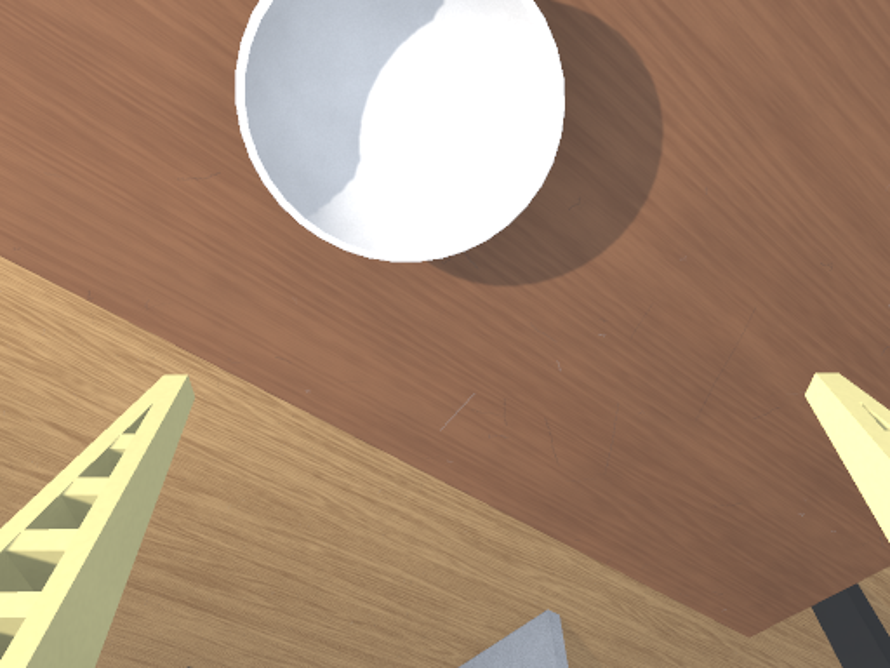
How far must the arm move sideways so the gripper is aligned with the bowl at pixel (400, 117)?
Left 0.9 inches.
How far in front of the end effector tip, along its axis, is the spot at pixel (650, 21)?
6.5 inches.
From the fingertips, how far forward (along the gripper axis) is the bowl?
6.3 inches.
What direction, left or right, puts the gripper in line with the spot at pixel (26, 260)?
Left.
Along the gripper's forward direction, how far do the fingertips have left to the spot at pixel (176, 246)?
6.4 inches.
